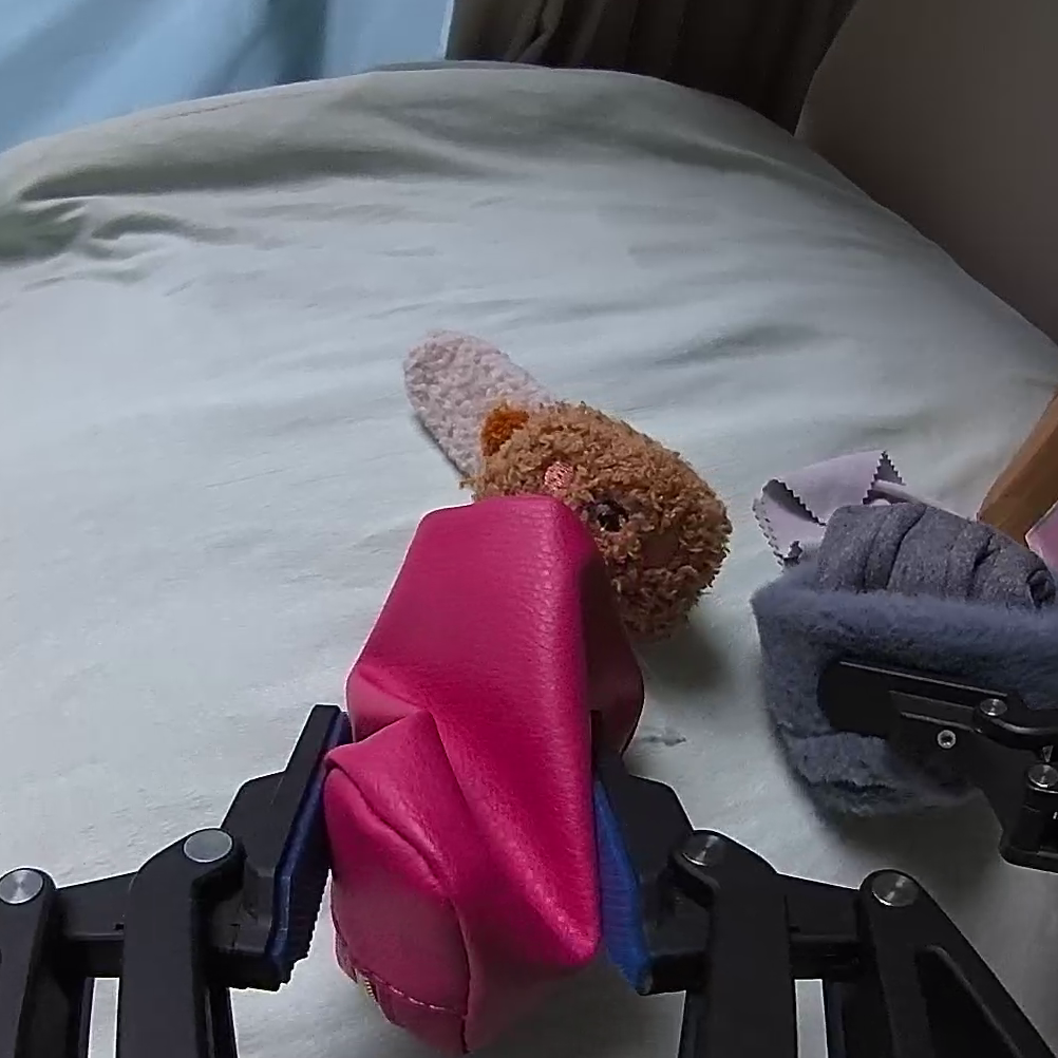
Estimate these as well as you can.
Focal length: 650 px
(1) In the picture, would the magenta leather pouch be moved right or left to get to the brown plush toy? Return JSON.
Solution: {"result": "right"}
(2) Judging by the image, which way, down or up, should the brown plush toy go to reach the magenta leather pouch? Return JSON.
Solution: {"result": "down"}
(3) The magenta leather pouch doesn't move, so does the brown plush toy have to travel farther from the camera or closer to the camera to get to it? Return JSON.
Solution: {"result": "closer"}
(4) Quick one: the magenta leather pouch wider than 2 centimetres? Return JSON.
Solution: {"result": true}
